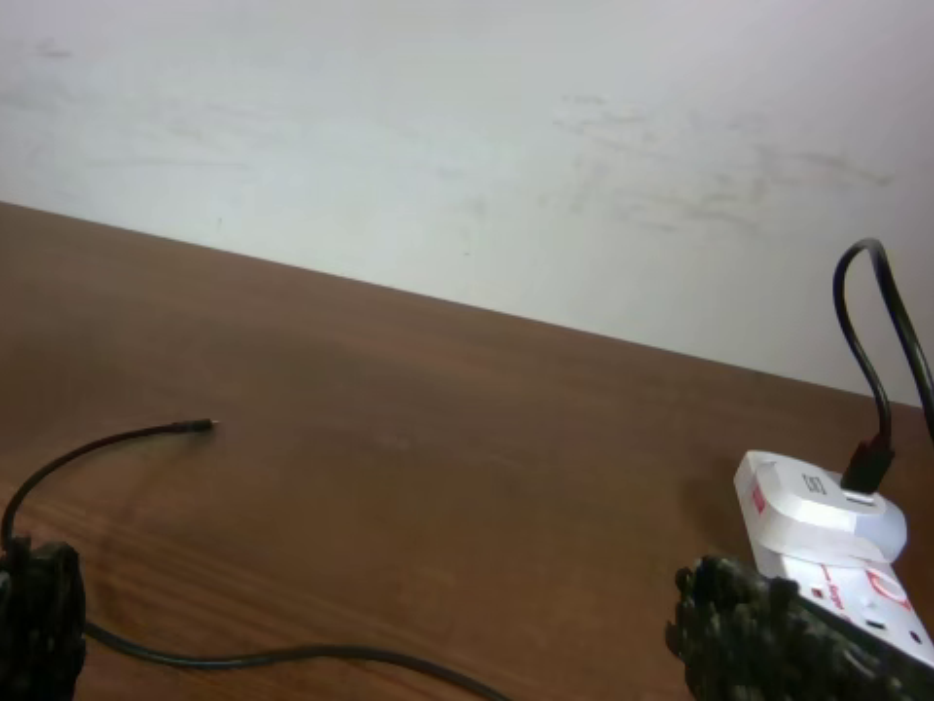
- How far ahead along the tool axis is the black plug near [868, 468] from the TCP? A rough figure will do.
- I'd say 8 inches.
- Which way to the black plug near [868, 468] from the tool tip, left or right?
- The answer is right.
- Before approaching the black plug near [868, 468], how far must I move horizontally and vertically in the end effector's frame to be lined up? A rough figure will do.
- Move the gripper 10 inches to the right and 5 inches down.
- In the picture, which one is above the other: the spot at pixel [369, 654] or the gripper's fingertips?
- The gripper's fingertips appear above the spot at pixel [369, 654] in the picture.
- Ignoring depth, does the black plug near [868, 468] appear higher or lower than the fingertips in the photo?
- The black plug near [868, 468] is higher in the photo.
